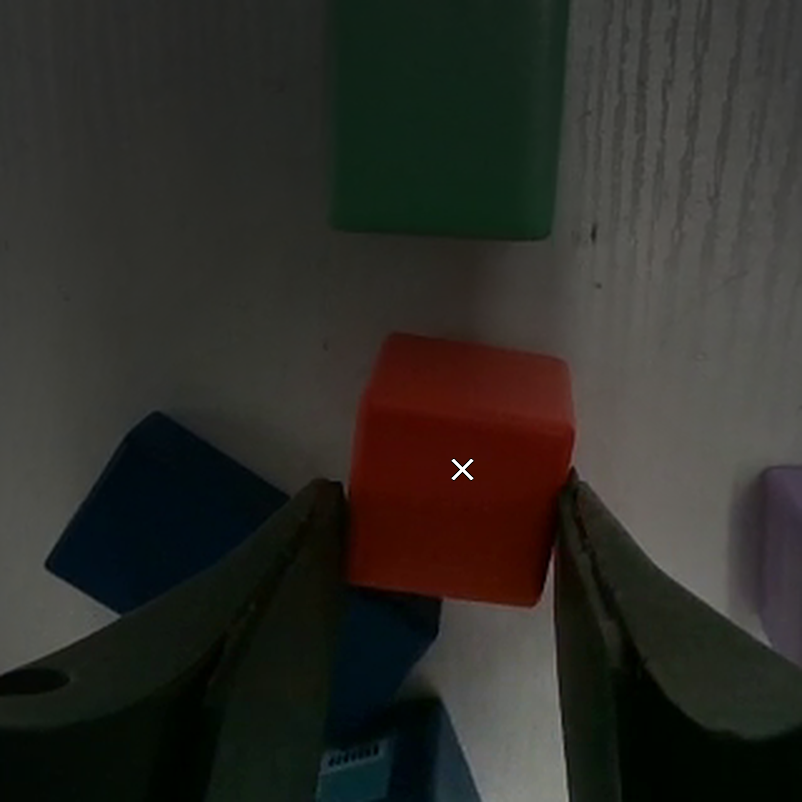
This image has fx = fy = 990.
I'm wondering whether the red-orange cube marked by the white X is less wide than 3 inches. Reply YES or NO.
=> YES
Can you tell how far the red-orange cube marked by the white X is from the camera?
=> 5.4 inches
